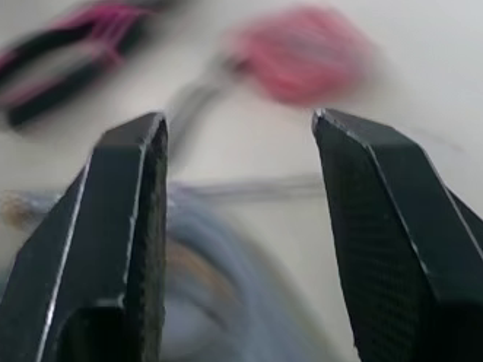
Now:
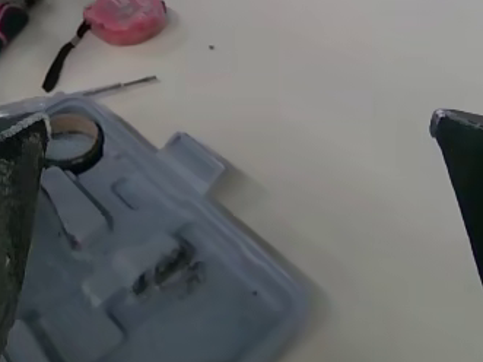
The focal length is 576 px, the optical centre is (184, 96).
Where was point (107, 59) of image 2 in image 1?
[265, 127]
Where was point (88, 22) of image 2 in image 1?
[246, 59]
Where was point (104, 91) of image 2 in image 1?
[251, 193]
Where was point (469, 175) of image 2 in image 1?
on the gripper
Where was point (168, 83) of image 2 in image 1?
hidden
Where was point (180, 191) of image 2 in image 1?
out of view
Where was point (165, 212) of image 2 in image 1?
out of view
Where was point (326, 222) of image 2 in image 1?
out of view
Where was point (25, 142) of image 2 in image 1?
on the gripper
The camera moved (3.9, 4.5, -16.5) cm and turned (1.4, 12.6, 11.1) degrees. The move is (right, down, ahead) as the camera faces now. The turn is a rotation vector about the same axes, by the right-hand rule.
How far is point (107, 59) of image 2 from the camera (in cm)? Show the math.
Match in image 1: (265, 127)
Lens distortion: small
Corrected for the turn = (265, 127) rotated by (-1.4, -12.6, -11.1) degrees = (144, 137)
Disparity in y = 137 - 59 = 78 px
Pixels from centre = 137 - 96 = 41 px
Depth = (focal length * move down - pixels from centre * move ahead) / disparity = (576 * 4.5 - 41 * (-16.5)) / 78 = (2592 - (-676.5)) / 78 = 3268.5 / 78 = 41.9 cm
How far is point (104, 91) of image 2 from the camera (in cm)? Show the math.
Match in image 1: (251, 193)
Lens distortion: small
Corrected for the turn = (251, 193) rotated by (-1.4, -12.6, -11.1) degrees = (143, 205)
Disparity in y = 205 - 91 = 114 px
Pixels from centre = 205 - 96 = 109 px
Depth = (focal length * move down - pixels from centre * move ahead) / disparity = (576 * 4.5 - 109 * (-16.5)) / 114 = (2592 - (-1798.5)) / 114 = 4390.5 / 114 = 38.5 cm
